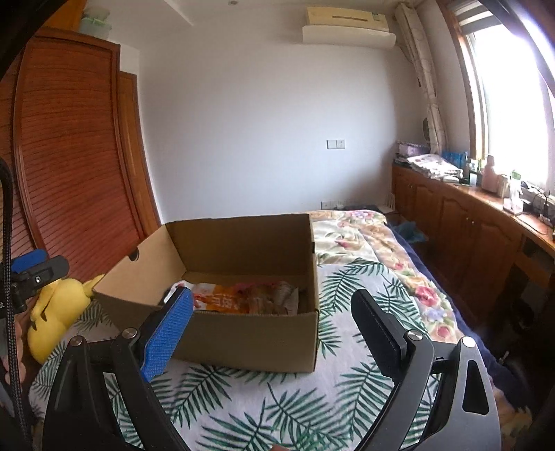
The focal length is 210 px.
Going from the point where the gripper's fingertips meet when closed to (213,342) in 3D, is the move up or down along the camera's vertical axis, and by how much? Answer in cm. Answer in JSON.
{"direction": "down", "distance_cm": 8.9}

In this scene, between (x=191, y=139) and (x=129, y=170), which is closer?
(x=129, y=170)

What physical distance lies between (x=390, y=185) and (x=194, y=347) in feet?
7.415

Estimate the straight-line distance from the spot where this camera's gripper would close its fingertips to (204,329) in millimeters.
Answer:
119

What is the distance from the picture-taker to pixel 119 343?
60mm

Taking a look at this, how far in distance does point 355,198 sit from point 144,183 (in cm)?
222.1

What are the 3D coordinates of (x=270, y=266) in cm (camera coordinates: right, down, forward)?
(-0.4, 7.5, 42.8)

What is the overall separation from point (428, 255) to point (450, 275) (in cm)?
31.4

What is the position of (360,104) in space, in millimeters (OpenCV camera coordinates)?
(834, -1188, 1642)

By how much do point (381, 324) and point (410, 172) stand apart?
191.7 centimetres

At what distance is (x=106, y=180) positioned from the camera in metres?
0.888

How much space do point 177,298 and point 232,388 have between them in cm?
20.1

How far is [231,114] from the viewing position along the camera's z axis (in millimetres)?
1775

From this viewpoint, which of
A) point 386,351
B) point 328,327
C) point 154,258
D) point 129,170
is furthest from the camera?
point 129,170

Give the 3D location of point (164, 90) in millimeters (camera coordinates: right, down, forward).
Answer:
(-1110, -1445, 1651)

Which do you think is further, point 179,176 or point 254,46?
point 179,176

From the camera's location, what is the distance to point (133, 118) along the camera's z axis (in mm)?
1630

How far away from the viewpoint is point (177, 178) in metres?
2.074

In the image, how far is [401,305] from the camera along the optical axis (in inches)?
11.63

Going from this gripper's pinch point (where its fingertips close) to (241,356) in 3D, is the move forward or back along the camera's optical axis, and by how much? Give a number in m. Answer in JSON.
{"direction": "forward", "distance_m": 0.088}

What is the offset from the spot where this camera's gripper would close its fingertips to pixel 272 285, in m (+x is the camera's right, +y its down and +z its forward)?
(-0.002, 0.061, 0.238)

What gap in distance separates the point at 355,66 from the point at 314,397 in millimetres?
2288

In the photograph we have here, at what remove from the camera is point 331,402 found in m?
0.181

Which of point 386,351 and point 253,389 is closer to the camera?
point 386,351

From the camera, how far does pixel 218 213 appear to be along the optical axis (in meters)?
2.224

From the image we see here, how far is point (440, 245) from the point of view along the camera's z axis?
1.192 m

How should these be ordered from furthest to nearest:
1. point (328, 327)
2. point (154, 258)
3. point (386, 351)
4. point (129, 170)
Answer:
point (129, 170)
point (154, 258)
point (328, 327)
point (386, 351)
